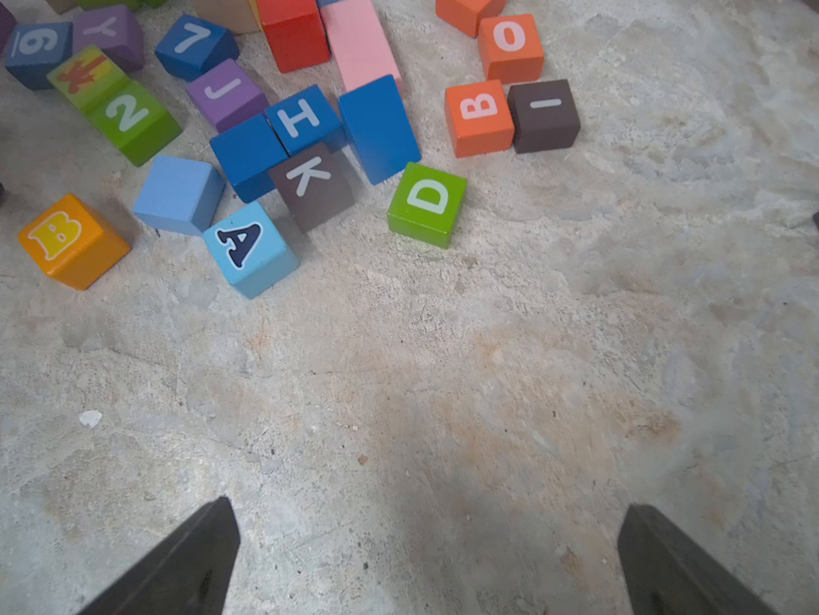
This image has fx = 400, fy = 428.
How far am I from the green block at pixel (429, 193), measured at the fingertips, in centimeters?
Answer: 13 cm.
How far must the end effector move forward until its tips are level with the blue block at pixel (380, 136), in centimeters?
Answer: Close to 15 cm.
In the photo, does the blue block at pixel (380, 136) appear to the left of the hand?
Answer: yes
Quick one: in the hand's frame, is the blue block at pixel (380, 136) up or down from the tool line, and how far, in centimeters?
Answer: It's 6 cm up in the gripper's frame.
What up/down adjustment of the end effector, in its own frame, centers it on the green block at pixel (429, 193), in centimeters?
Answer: You'd move 4 cm up.
